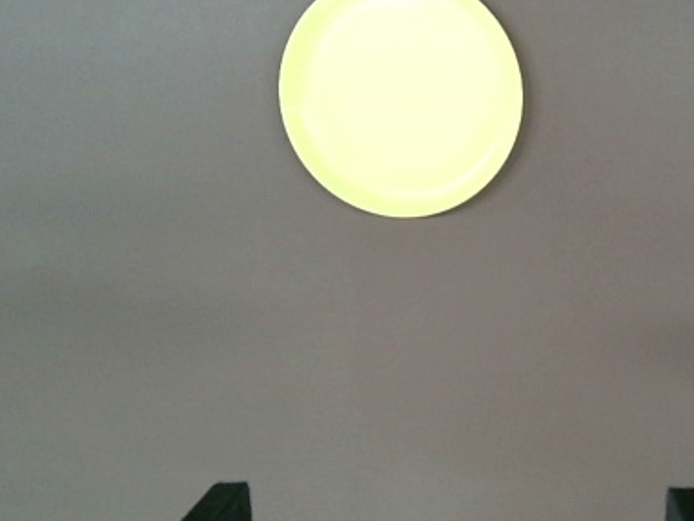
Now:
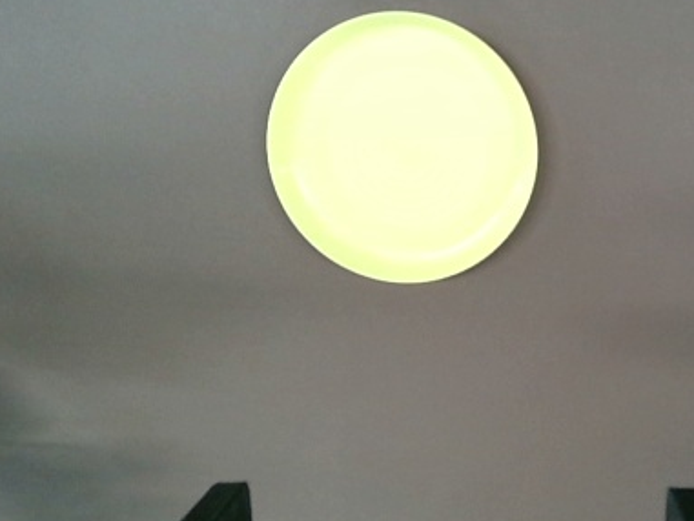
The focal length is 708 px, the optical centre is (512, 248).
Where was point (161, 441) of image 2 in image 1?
[179, 371]
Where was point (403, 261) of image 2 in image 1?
[401, 198]
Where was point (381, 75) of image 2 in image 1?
[380, 27]
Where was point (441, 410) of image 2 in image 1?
[436, 339]
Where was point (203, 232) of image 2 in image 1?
[219, 174]
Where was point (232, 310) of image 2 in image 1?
[245, 246]
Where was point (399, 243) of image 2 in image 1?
[397, 181]
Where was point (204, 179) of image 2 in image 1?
[221, 125]
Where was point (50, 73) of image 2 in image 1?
[82, 29]
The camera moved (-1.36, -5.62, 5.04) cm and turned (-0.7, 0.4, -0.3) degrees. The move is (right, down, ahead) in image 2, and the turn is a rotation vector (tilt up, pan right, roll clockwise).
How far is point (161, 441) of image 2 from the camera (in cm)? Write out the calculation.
In image 1: (179, 371)
Lens distortion: small
Corrected for the turn = (179, 371) rotated by (0.7, -0.4, 0.3) degrees = (173, 361)
Parallax in y = 361 - 441 = -80 px
Pixels from centre = 361 - 248 = 113 px
Depth = (focal length * move down - pixels from centre * move ahead) / parallax = (708 * (-5.62) - 113 * 5.04) / (-80) = (-3978.96 - 569.52) / (-80) = -4548.48 / (-80) = 56.9 cm
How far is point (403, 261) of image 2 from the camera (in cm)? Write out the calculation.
In image 1: (401, 198)
Lens distortion: small
Corrected for the turn = (401, 198) rotated by (0.7, -0.4, 0.3) degrees = (396, 189)
Parallax in y = 189 - 261 = -72 px
Pixels from centre = 189 - 248 = -59 px
Depth = (focal length * move down - pixels from centre * move ahead) / parallax = (708 * (-5.62) - (-59) * 5.04) / (-72) = (-3978.96 - (-297.36)) / (-72) = -3681.6 / (-72) = 51.1 cm
